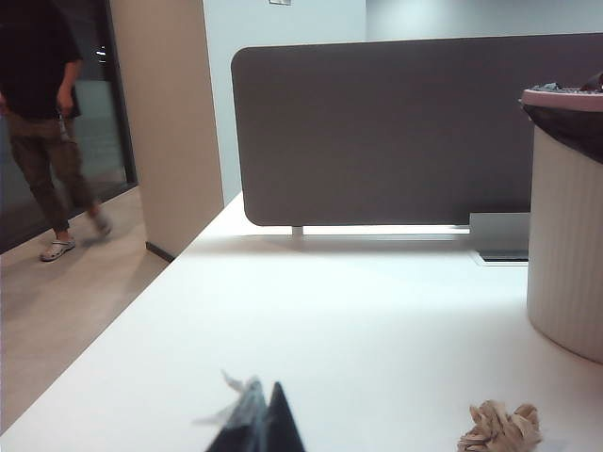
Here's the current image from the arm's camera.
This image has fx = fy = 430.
Question: Let me know whether the trash can near (567,246) is farther from the camera than 0.6 m. Answer yes or no.
Answer: no

Question: Give me the depth of the person near (48,122). (in meters)
Answer: 2.52

Question: Which is further into the scene, the spot at pixel (92,100) or the spot at pixel (194,25)?
Answer: spot at pixel (92,100)

Question: Work out how far the trash can near (567,246) is from the person near (48,122). (in meters)
Answer: 2.83

Question: Identify whichever of the spot at pixel (53,290) and the spot at pixel (216,127) lies farther from the camera.
Answer: spot at pixel (53,290)

Question: Depth reading at the spot at pixel (198,90) in meters?
Answer: 1.95

Question: what is distance between the spot at pixel (198,90) and the spot at pixel (216,127)
(in meters)
Answer: 0.20

